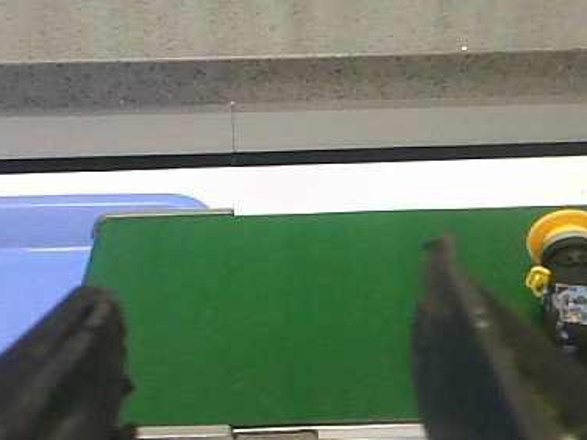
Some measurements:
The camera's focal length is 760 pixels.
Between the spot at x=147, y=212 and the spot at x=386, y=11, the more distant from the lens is the spot at x=386, y=11.
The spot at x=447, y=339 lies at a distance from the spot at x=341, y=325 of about 26.1 cm.
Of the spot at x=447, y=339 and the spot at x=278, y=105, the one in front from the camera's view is the spot at x=447, y=339.
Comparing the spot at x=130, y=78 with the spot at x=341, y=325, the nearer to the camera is the spot at x=341, y=325.
